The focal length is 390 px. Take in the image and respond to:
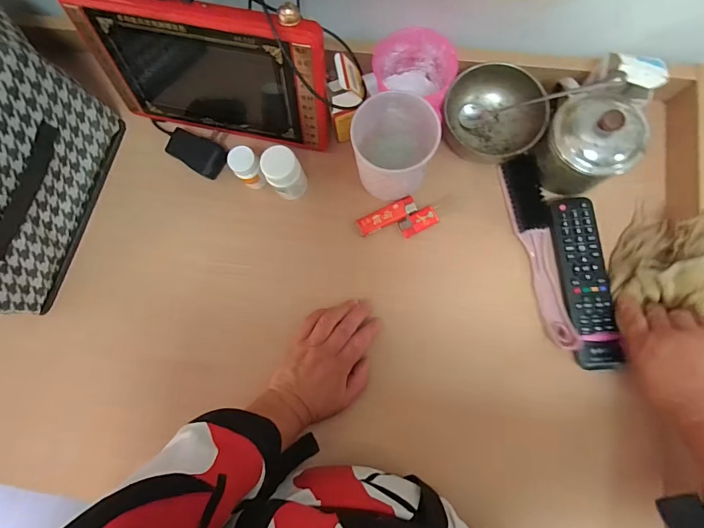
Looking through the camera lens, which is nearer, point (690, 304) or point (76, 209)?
point (690, 304)

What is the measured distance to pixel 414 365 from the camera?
0.478 metres

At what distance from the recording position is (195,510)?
291mm

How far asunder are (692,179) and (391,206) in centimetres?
33.6

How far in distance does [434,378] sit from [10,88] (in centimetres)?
55.9

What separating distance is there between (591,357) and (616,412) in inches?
2.62

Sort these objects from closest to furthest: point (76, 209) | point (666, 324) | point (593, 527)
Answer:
point (666, 324) → point (593, 527) → point (76, 209)

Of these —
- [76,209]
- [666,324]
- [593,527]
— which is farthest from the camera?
[76,209]

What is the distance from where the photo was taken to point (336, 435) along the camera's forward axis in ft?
1.505

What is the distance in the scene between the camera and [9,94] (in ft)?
1.302

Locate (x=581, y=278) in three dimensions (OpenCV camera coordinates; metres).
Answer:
(0.266, 0.016, 0.455)

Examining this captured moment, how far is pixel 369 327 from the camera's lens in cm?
46.4

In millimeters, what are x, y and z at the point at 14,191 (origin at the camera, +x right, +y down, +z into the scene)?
(-365, -79, 420)

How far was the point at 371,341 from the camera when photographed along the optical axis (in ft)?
1.523

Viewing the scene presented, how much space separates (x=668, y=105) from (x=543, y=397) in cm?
39.3

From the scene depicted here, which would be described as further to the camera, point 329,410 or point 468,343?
point 468,343

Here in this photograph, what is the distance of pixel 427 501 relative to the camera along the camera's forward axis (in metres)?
0.375

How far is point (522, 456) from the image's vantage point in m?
0.440

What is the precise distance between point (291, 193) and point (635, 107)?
0.392 meters

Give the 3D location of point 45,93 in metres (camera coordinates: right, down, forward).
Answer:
(-0.344, -0.192, 0.431)

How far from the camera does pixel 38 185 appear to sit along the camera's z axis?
44.6cm

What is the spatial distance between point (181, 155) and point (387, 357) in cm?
37.0
